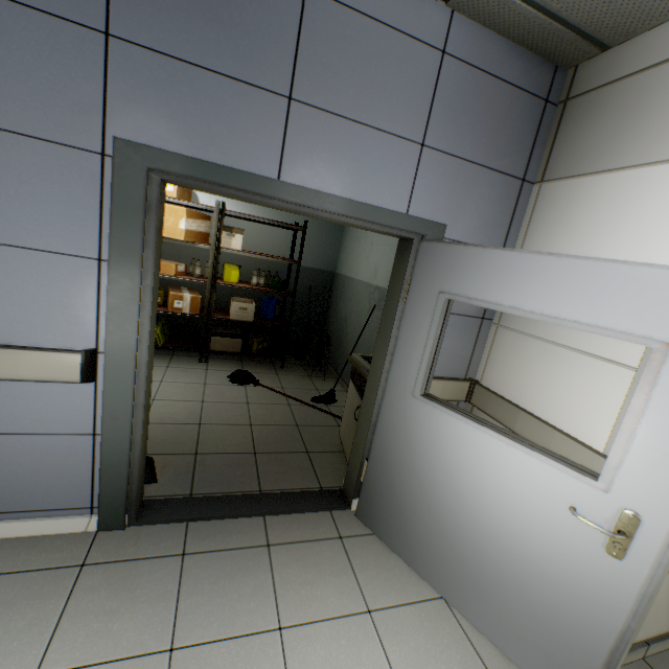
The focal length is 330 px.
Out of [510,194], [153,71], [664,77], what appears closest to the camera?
[153,71]

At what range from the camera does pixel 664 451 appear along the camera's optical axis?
1.31m

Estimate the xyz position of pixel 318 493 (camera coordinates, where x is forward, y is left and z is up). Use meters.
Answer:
(2.66, 0.13, -1.27)

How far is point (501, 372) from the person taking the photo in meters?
2.41

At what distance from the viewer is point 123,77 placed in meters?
1.52

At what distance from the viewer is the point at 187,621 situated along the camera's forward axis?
1646 mm

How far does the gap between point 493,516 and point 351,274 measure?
398 centimetres

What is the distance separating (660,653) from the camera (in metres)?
1.95

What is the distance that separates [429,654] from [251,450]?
1956 mm

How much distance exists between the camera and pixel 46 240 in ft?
5.22

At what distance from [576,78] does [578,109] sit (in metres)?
0.22

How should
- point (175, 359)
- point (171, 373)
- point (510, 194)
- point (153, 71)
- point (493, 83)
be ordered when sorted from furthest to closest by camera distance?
1. point (175, 359)
2. point (171, 373)
3. point (510, 194)
4. point (493, 83)
5. point (153, 71)

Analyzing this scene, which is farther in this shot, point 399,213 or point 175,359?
point 175,359

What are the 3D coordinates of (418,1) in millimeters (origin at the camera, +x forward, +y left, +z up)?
(1797, -452, 1788)

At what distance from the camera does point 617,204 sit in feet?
5.95

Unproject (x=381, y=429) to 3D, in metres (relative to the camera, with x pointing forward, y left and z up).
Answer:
(2.31, -0.32, -0.65)

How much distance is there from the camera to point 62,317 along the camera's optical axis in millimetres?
1692

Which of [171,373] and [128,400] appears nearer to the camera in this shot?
[128,400]

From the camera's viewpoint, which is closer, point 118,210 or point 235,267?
point 118,210

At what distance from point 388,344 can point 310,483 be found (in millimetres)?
1401

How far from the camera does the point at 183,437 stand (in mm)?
3086

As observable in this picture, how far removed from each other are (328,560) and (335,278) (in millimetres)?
4532

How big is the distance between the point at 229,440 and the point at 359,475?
1346 millimetres
